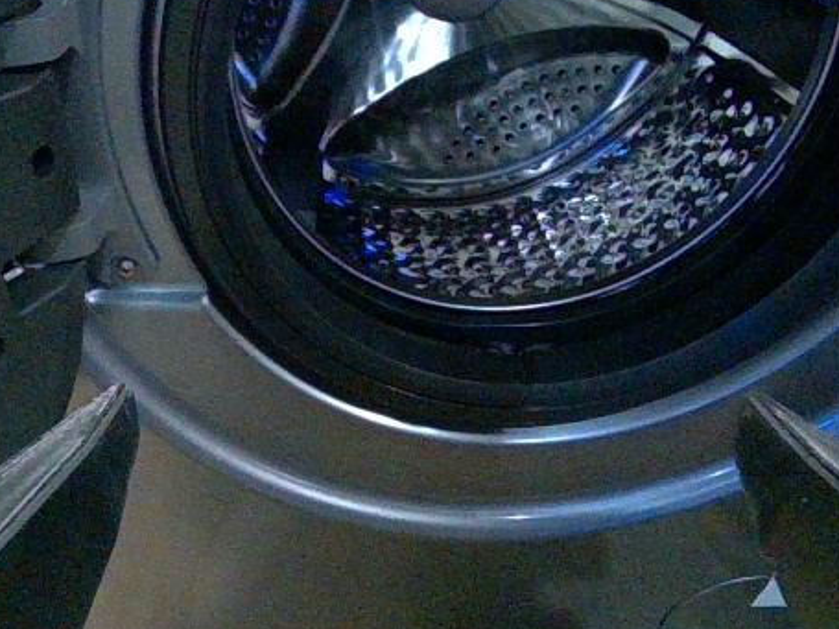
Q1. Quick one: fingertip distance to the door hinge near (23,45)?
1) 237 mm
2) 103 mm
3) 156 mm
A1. 1

